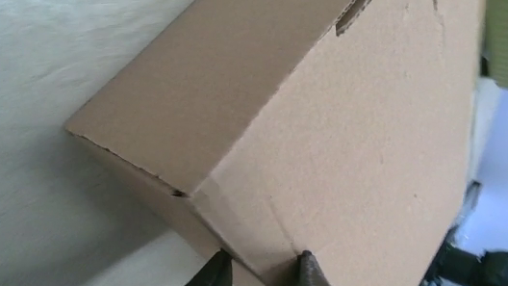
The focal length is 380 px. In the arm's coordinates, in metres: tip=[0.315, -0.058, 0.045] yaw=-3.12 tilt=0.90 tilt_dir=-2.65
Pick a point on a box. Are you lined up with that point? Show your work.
Box: at (292, 119)
Spot straight below the gripper: (198, 222)
Error right in the image: about -0.005 m, after correcting for the viewing angle (in raw pixels, the point is right of the landing spot)
Error up in the image: about 0.060 m
Image right, in the arm's axes = (cos(yaw), sin(yaw)) = (cos(-3.12), sin(-3.12)) = (-1.000, -0.022)
Image up, in the arm's axes = (-sin(yaw), cos(yaw)) = (0.022, -1.000)
Move = error right * image right + error up * image up = -0.005 * (-1.000, -0.022) + 0.060 * (0.022, -1.000) = (0.006, -0.060) m
Target = tip + move = (0.315, -0.058) + (0.006, -0.060) = (0.321, -0.118) m
Distance to move = sqrt(0.006^2 + (-0.060)^2) = 0.060 m
Lined up (within 0.02 m)? 0.060 >= 0.02, so no
